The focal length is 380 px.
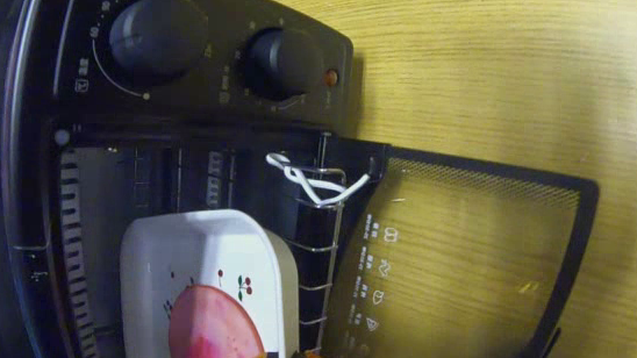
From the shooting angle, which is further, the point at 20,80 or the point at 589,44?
the point at 589,44

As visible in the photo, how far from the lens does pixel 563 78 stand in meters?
0.163

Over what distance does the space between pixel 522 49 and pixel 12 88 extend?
233 millimetres

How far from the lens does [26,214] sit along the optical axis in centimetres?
9.8

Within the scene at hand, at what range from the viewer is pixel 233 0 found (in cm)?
14.7

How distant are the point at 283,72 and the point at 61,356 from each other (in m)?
0.163

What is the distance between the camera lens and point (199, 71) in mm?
140

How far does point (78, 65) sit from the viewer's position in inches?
4.18

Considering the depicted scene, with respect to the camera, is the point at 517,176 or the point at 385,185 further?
the point at 385,185

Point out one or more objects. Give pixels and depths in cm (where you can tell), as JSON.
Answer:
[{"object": "light wooden table", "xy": [585, 2]}, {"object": "desk", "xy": [525, 2], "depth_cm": 17.0}]

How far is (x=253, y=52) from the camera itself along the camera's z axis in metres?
0.157

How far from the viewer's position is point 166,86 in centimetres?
13.1

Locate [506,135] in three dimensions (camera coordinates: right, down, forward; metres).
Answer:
(0.102, -0.028, 0.188)

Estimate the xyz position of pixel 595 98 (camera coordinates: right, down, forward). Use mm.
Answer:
(142, -50, 153)

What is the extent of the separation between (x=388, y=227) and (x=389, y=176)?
36 mm

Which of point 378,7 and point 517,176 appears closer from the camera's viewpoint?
point 517,176

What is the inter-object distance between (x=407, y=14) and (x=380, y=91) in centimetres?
6.2

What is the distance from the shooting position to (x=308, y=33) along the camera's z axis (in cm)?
18.5
